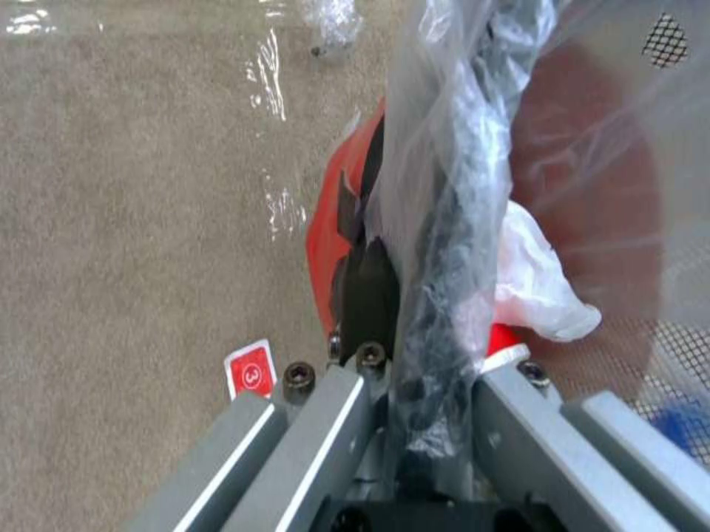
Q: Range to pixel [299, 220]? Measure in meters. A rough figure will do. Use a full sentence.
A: From the viewpoint of this photo, pixel [299, 220] is 0.43 meters away.
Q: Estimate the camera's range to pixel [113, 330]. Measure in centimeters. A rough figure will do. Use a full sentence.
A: The z-distance from the camera to pixel [113, 330] is 37 centimeters.
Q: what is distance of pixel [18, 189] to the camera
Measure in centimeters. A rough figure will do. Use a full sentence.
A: In this image, the depth of pixel [18, 189] is roughly 36 centimeters.
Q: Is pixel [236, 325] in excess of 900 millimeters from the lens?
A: No.
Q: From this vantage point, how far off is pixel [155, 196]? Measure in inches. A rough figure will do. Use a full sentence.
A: Along the camera's viewing axis, pixel [155, 196] is 15 inches out.
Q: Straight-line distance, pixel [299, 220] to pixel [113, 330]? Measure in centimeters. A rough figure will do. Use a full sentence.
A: The direct distance between pixel [299, 220] and pixel [113, 330] works out to 21 centimeters.
